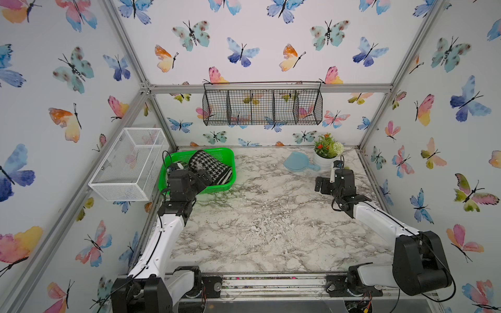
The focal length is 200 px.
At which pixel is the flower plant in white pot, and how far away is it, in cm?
(326, 150), 100.8 cm
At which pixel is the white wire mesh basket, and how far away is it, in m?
(131, 172), 0.619 m
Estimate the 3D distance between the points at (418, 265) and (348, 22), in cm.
84.9
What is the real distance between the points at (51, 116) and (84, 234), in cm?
38.3
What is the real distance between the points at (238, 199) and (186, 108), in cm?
55.9
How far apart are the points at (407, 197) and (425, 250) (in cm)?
50.0
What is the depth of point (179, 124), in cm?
113.9
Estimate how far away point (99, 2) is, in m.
0.69
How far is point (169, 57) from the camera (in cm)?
86.3
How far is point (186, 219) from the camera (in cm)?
58.8
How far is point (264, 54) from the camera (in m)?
0.86
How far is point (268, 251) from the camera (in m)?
0.84
